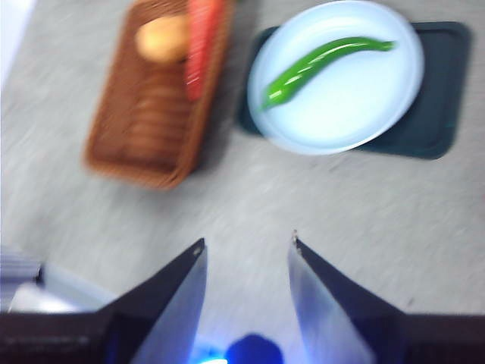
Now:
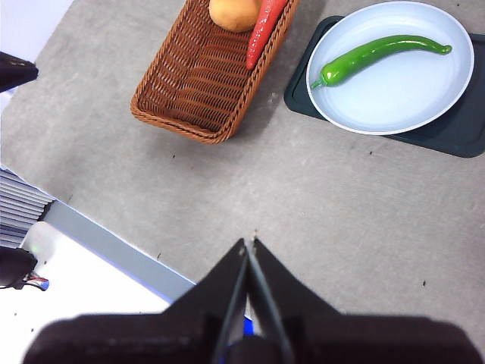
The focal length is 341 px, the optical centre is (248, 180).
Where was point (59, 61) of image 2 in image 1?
[12, 118]
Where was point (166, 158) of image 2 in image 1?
[131, 204]
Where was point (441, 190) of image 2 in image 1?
[411, 198]
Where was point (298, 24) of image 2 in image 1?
[239, 41]
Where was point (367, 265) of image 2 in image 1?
hidden
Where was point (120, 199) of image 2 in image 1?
[94, 256]
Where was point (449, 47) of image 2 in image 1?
[394, 42]
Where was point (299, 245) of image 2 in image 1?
[278, 278]
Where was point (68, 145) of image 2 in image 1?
[35, 206]
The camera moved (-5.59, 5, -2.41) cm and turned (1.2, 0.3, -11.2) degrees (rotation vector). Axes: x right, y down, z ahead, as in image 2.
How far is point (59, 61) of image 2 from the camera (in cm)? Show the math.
Same point in image 1: (12, 118)
Lens distortion: small
Without the rotation = (12, 118) rotated by (-1.2, -0.3, 11.2) degrees = (26, 80)
Parallax in x = 26 − 59 = -33 px
Pixels from centre = 26 − 248 = -222 px
Depth = (focal length × move right − pixels from centre × move ahead) ÷ parallax = (341 × (-5.59) − (-222) × (-2.41)) ÷ (-33) = (-1906.19 − 535.02) ÷ (-33) = -2441.21 ÷ (-33) = 74.0 cm
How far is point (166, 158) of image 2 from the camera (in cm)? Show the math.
Same point in image 1: (131, 204)
Lens distortion: small
Without the rotation = (131, 204) rotated by (-1.2, -0.3, 11.2) degrees = (126, 188)
Parallax in x = 126 − 166 = -40 px
Pixels from centre = 126 − 248 = -122 px
Depth = (focal length × move right − pixels from centre × move ahead) ÷ parallax = (341 × (-5.59) − (-122) × (-2.41)) ÷ (-40) = (-1906.19 − 294.02) ÷ (-40) = -2200.21 ÷ (-40) = 55.0 cm
